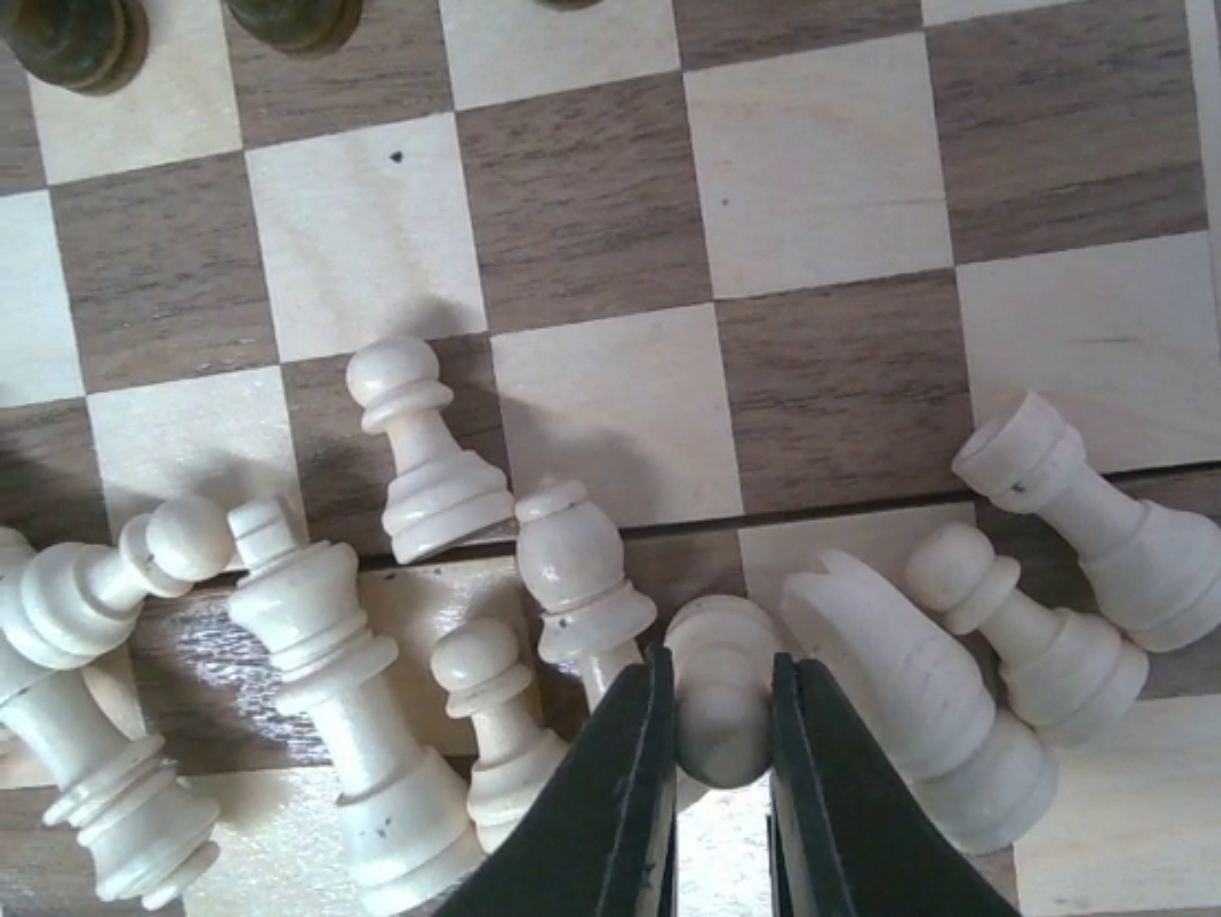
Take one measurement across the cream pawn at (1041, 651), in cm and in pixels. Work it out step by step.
Physical span ~ 2.9 cm
Edge pixels: (917, 546), (1119, 717)
Span in the image = sqrt((1119 - 917)**2 + (717 - 546)**2) = 265 px
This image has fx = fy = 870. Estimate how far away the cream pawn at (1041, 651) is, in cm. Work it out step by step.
Depth = focal length * physical span / span in the image = 870 * 2.9 / 265 = 9.5 cm
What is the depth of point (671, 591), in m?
0.116
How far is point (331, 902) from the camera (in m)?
0.127
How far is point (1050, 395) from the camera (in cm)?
10.8
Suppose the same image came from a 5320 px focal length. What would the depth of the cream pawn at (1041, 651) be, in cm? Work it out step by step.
Depth = focal length * physical span / span in the image = 5320 * 2.9 / 265 = 58.2 cm
